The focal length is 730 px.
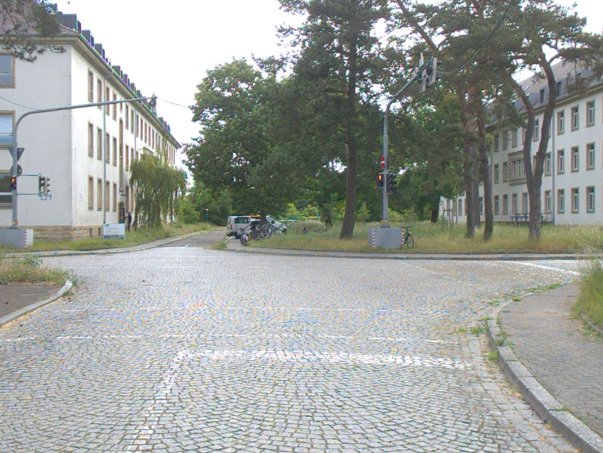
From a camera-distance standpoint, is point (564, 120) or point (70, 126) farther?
point (564, 120)

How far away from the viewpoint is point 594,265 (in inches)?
492

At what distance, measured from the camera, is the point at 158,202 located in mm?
62976

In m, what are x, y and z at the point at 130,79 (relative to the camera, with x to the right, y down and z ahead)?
(-16.48, -13.50, 69.31)

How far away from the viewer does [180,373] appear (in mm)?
7193

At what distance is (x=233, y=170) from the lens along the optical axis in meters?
52.3

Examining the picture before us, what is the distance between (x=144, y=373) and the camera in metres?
7.21

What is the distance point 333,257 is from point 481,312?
650 inches

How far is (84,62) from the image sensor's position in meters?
46.9

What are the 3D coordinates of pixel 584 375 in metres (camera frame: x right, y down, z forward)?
(2.71, 1.35, 7.14)

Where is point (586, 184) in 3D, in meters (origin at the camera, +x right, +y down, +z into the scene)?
(24.58, -3.47, 64.26)

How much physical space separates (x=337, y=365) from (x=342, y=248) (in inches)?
1043

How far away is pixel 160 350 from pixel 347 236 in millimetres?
33428

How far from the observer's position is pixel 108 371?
7.30 metres

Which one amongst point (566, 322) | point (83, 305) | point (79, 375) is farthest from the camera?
point (83, 305)

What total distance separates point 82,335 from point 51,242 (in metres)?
28.1

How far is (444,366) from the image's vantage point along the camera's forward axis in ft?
26.3

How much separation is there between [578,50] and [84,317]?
84.7 feet

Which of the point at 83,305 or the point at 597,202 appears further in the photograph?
the point at 597,202

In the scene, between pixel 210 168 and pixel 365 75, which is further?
pixel 210 168

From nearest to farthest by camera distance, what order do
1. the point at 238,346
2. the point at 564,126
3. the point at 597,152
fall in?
the point at 238,346, the point at 597,152, the point at 564,126

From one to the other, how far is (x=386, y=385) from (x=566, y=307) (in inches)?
269

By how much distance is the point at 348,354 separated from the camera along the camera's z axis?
8.43 metres
